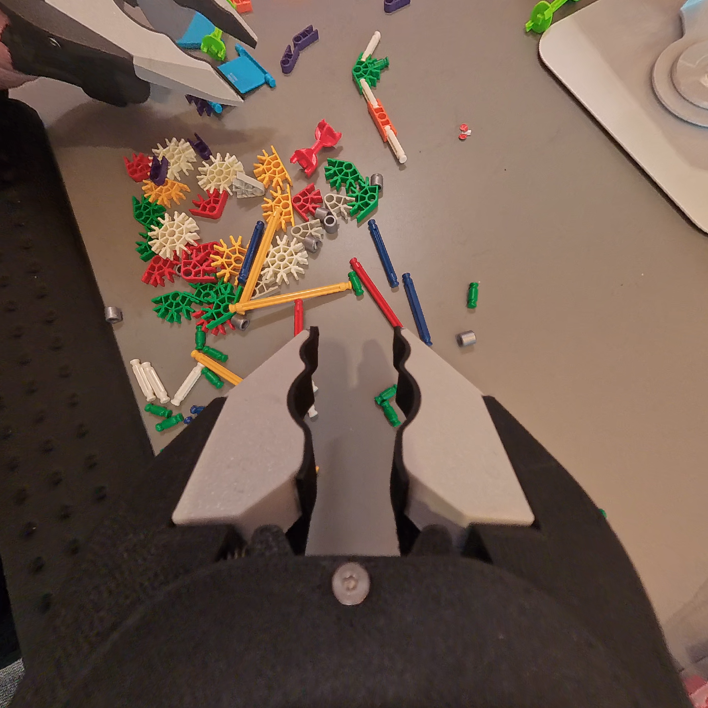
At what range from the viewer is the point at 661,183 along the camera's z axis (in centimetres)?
23.2

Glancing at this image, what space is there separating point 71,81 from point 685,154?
424 mm

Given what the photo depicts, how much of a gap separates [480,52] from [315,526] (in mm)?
392

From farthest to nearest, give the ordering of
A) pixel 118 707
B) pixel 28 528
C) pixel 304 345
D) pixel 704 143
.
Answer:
pixel 704 143 > pixel 28 528 > pixel 304 345 > pixel 118 707

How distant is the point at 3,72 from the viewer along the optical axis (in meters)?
0.21

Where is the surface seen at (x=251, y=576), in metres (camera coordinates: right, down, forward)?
(-0.016, 0.035, 0.049)

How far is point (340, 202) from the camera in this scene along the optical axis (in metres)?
0.25

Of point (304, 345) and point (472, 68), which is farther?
point (472, 68)

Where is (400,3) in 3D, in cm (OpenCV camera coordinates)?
(4.0, -30.7, 29.1)

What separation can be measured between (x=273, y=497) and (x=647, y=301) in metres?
0.27

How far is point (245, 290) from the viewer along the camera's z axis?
0.23 m

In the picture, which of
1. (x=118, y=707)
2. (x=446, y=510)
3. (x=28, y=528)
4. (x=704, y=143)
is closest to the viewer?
(x=118, y=707)

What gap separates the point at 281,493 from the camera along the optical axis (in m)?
0.07

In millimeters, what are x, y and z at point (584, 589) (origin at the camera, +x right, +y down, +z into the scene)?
(38, 39, 52)

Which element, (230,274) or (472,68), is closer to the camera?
(230,274)

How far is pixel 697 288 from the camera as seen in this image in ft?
0.71

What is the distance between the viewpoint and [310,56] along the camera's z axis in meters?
0.29

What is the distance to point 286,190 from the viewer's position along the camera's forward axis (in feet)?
0.85

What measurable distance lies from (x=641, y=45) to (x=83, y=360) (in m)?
0.48

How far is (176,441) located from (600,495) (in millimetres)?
234

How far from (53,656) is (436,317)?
0.22 meters

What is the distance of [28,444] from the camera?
0.20 m

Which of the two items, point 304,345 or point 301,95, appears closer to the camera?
point 304,345
